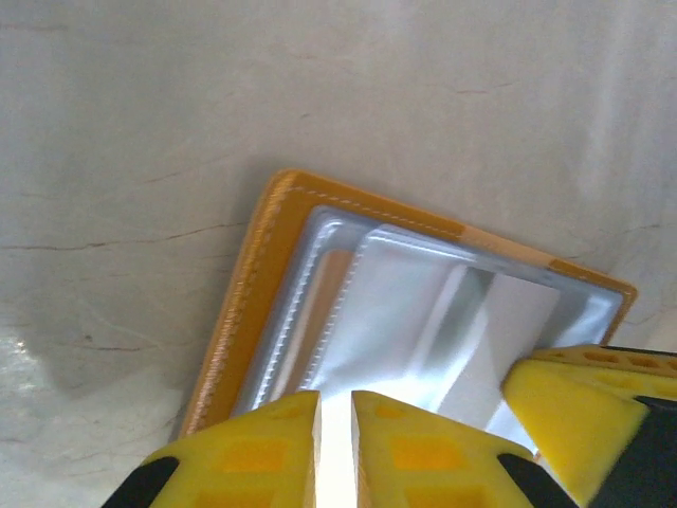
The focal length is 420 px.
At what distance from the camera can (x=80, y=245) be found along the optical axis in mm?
74

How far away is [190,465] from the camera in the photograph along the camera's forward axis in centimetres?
6.1

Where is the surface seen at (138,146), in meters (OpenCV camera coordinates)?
(-0.034, -0.019, 0.072)

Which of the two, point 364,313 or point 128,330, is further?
point 364,313

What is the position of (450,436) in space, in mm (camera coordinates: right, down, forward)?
(20, 30, 69)

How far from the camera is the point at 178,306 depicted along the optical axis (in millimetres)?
87

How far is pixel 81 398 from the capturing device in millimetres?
86

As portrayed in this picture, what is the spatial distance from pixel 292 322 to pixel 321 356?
0.048ft

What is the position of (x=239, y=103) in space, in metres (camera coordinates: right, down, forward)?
(-0.017, -0.028, 0.076)

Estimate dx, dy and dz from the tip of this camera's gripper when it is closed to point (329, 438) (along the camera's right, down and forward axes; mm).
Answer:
(-2, 19, 29)

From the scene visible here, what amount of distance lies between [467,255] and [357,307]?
1.39 inches

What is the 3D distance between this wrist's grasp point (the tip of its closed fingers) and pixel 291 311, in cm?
2.5

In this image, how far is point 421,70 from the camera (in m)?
0.09

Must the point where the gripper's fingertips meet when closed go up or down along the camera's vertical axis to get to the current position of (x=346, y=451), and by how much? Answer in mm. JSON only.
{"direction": "down", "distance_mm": 25}

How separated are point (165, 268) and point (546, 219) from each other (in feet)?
0.36

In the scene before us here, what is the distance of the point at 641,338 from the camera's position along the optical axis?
197mm

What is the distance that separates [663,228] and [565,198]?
0.226 feet

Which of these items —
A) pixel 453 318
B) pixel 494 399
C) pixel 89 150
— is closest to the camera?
pixel 89 150

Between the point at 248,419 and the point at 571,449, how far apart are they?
0.318 ft

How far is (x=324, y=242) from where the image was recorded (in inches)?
3.61

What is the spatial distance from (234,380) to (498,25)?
0.330ft

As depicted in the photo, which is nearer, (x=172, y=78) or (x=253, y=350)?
(x=172, y=78)

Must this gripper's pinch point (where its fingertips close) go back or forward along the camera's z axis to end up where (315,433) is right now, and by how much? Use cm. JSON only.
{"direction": "back", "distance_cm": 1.8}

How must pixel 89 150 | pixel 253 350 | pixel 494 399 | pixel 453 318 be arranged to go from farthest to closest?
pixel 494 399
pixel 453 318
pixel 253 350
pixel 89 150

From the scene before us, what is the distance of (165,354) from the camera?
0.295ft

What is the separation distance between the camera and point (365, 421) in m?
0.07

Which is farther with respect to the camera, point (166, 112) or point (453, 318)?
point (453, 318)
